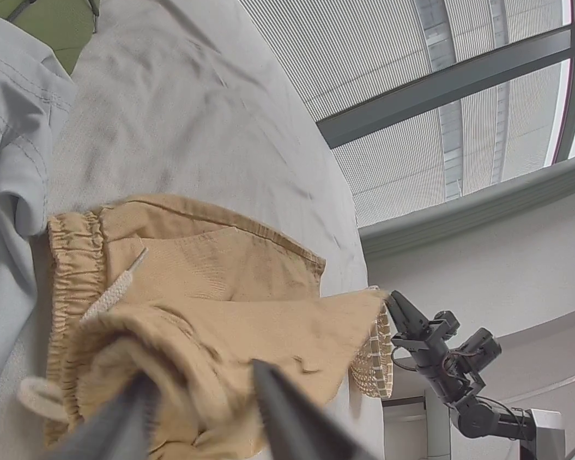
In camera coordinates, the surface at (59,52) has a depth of 13.0 centimetres.
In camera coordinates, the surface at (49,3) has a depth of 10.7 centimetres.
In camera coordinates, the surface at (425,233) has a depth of 197.3 centimetres.
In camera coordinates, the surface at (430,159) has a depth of 163.2 centimetres.
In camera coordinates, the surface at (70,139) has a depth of 14.0 centimetres.
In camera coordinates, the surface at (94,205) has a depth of 14.8 centimetres.
